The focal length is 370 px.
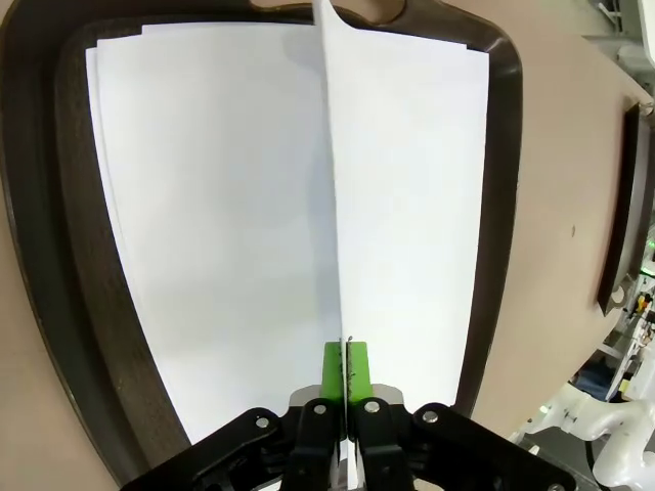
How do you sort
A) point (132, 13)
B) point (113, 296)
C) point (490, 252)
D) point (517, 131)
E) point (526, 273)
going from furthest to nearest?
1. point (526, 273)
2. point (490, 252)
3. point (517, 131)
4. point (113, 296)
5. point (132, 13)

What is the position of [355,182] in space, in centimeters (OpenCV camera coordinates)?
(1.3, -4.2, 19.4)

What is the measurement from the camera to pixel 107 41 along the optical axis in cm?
11.0

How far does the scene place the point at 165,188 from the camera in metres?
0.146

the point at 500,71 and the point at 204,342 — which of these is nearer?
the point at 204,342

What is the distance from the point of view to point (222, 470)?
0.261 feet

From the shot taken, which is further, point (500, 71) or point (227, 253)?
point (500, 71)

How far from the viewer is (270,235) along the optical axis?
0.180 m

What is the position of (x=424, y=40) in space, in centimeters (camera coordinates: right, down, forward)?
(5.5, -13.1, 18.7)

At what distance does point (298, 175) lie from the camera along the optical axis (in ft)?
0.582

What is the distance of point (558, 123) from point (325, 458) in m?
0.375

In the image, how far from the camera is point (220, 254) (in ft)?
0.554

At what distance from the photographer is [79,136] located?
0.118 m

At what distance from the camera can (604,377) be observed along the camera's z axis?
208.9cm

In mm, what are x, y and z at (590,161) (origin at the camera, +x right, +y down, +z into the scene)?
(327, -126, 374)

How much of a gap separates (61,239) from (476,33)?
258 millimetres

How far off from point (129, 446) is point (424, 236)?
22.1cm

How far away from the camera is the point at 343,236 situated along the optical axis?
0.201m

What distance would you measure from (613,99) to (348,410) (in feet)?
1.871

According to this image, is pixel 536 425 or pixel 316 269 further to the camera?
pixel 536 425

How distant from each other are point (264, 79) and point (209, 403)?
17.2cm

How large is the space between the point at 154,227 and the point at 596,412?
3.307ft

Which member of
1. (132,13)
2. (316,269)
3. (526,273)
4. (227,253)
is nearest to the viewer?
(132,13)
